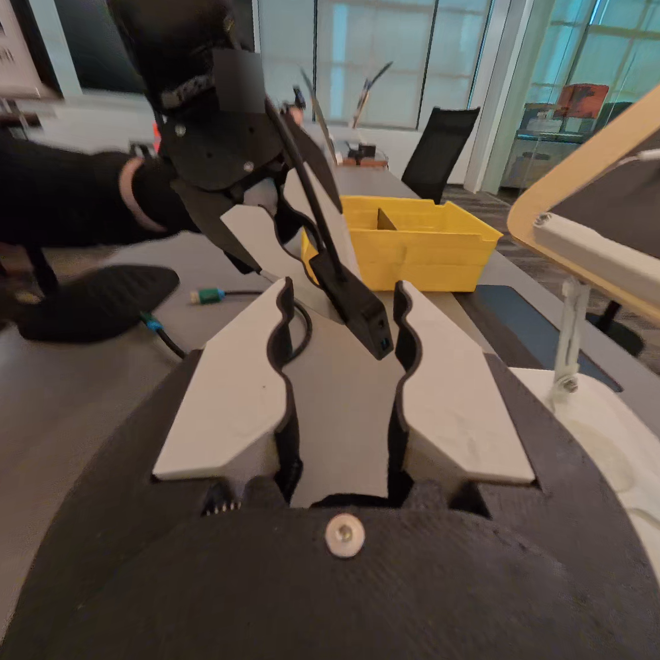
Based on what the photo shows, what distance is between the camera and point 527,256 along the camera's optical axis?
2581 mm

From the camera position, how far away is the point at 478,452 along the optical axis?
0.066 m

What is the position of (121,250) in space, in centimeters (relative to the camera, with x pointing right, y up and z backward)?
(-36.8, 14.5, -58.2)

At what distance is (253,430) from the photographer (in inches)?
2.83

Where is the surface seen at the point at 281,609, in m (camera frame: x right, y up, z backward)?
(-0.006, -0.037, -0.045)

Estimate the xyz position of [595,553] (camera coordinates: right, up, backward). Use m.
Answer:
(0.043, -0.036, -0.051)

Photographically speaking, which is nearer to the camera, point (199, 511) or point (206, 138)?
point (199, 511)

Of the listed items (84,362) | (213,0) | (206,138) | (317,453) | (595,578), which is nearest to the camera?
(595,578)

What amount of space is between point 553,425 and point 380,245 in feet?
1.359

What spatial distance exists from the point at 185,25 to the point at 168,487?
152 mm

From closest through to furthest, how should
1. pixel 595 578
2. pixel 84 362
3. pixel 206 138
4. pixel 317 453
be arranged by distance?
1. pixel 595 578
2. pixel 206 138
3. pixel 317 453
4. pixel 84 362

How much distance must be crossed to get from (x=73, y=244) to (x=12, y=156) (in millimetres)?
77

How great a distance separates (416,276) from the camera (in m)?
0.496

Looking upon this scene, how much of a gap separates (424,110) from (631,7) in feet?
9.146

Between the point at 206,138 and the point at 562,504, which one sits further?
the point at 206,138

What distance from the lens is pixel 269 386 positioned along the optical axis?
0.082 meters

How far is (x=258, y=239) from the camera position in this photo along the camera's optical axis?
0.199 m

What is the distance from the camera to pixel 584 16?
12.485 ft

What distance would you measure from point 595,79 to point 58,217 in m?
6.548

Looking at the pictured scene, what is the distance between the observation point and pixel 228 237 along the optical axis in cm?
19.6

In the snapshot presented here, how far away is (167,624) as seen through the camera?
4.4cm

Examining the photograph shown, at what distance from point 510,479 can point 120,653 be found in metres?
0.064
